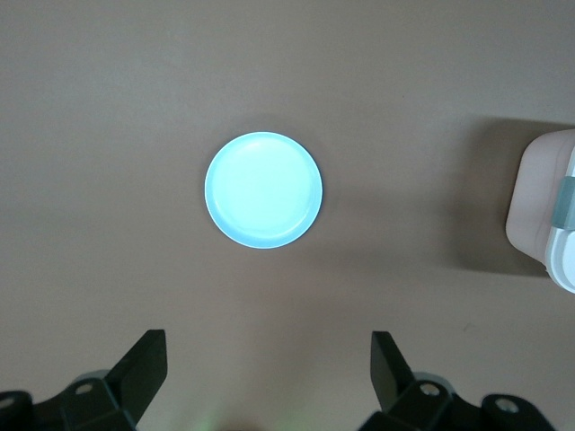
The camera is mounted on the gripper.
My fingers vs the blue plate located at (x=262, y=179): how far apart, left to right? Reply in plain English.
Answer:
The lateral offset of the blue plate from the gripper fingertips is 3.5 cm left.
How far does the hand have to reach forward to get level with the blue plate? Reply in plain English.
Answer:
The gripper's remaining advance to be level with the blue plate is 40.7 cm.
Determine, in the wrist camera frame, whether the TCP must shift up or down to point straight at the blue plate. Reply in plain English.
Answer:
Seen from the hand camera, aiming at the blue plate calls for a shift up.
